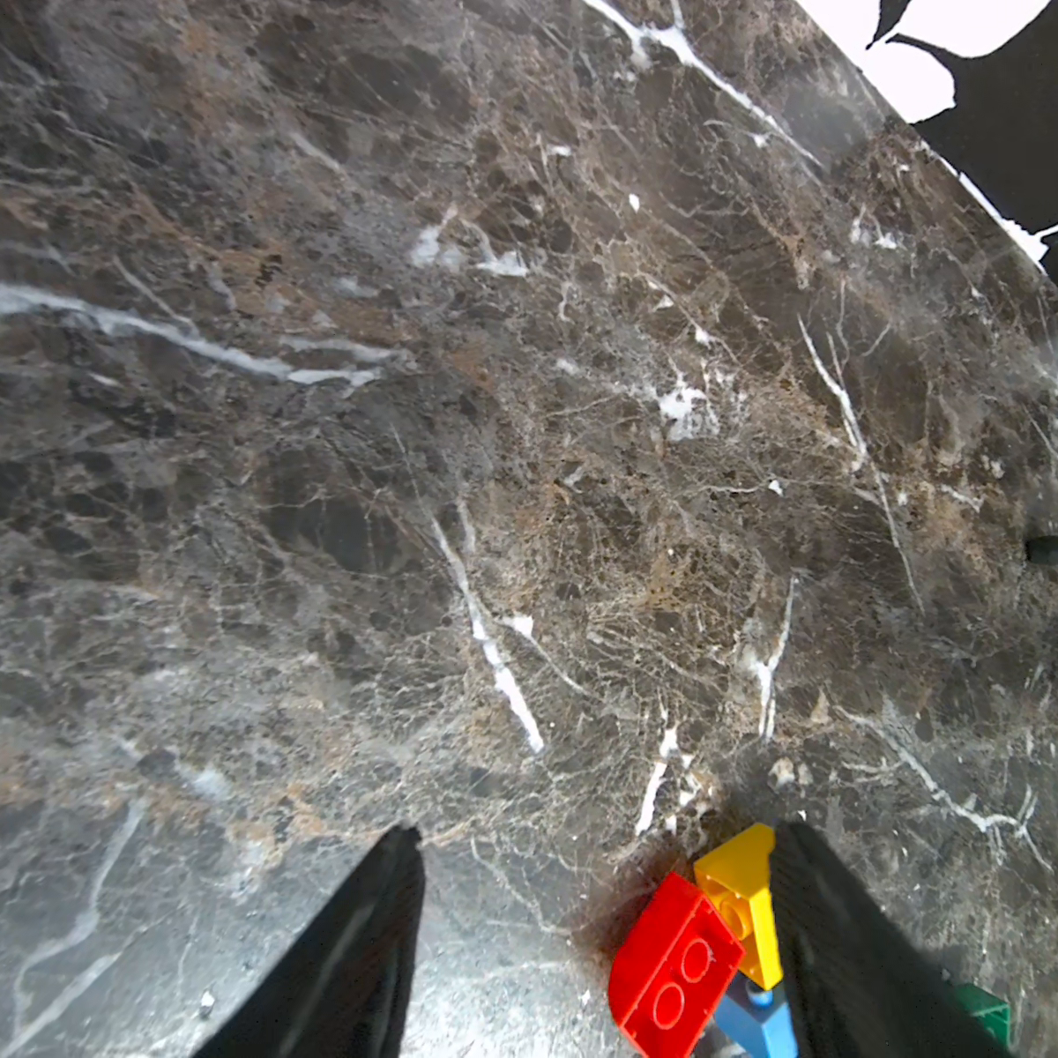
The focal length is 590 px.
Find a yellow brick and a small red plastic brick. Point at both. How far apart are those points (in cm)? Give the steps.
Yellow brick: pixel (735, 868), depth ~ 23.0 cm
Small red plastic brick: pixel (676, 964), depth ~ 20.5 cm
Difference across the image ~ 3.2 cm
Depth difference = 23.0 - 20.5 = 2.5 cm
Distance = sqrt(difference across the image**2 + depth difference**2) = sqrt(3.2**2 + 2.5**2) = 4.1 cm
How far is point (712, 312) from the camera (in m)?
0.273
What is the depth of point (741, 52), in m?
0.301
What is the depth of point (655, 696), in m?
0.237
